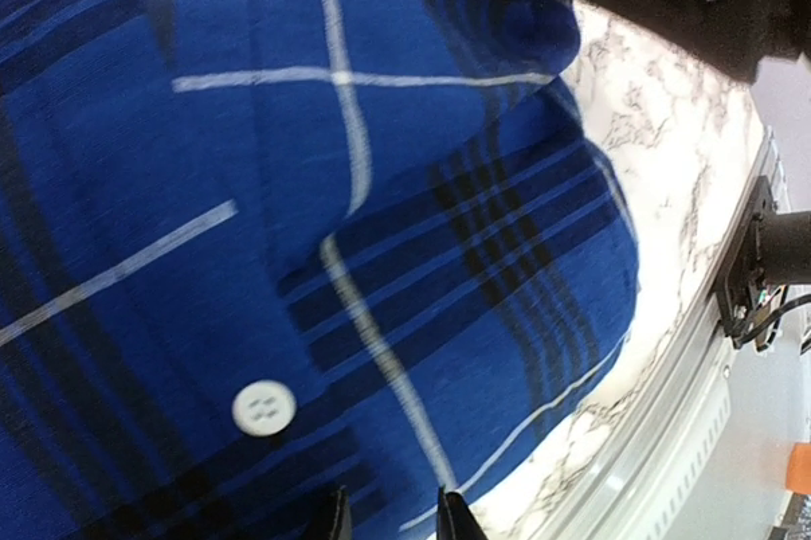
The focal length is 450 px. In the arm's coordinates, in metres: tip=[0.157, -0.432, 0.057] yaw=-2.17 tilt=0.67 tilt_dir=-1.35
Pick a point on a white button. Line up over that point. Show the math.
White button: at (263, 406)
Spot straight below the gripper: (367, 491)
Error right in the picture ≈ -0.026 m
Error up in the picture ≈ 0.026 m
Picture right, in the arm's axes = (cos(yaw), sin(yaw)) = (cos(-2.17), sin(-2.17)) = (-0.564, -0.826)
Picture up, in the arm's axes = (-sin(yaw), cos(yaw)) = (0.826, -0.564)
Move = error right * picture right + error up * picture up = -0.026 * (-0.564, -0.826) + 0.026 * (0.826, -0.564) = (0.036, 0.007) m
New position = tip + move = (0.157, -0.432) + (0.036, 0.007) = (0.193, -0.425) m
Length of the move = sqrt(0.036^2 + 0.007^2) = 0.037 m
Lined up to begin with (within 0.02 m)? 0.037 >= 0.02, so no
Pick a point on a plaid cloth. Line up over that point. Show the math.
Plaid cloth: at (305, 167)
Spot straight below the gripper: (367, 491)
Error right in the picture ≈ -0.019 m
Error up in the picture ≈ 0.076 m
Picture right, in the arm's axes = (cos(yaw), sin(yaw)) = (cos(-2.17), sin(-2.17)) = (-0.564, -0.826)
Picture up, in the arm's axes = (-sin(yaw), cos(yaw)) = (0.826, -0.564)
Move = error right * picture right + error up * picture up = -0.019 * (-0.564, -0.826) + 0.076 * (0.826, -0.564) = (0.073, -0.027) m
New position = tip + move = (0.157, -0.432) + (0.073, -0.027) = (0.230, -0.459) m
Length of the move = sqrt(0.073^2 + (-0.027)^2) = 0.078 m
Lined up to begin with (within 0.02 m)? 0.078 >= 0.02, so no
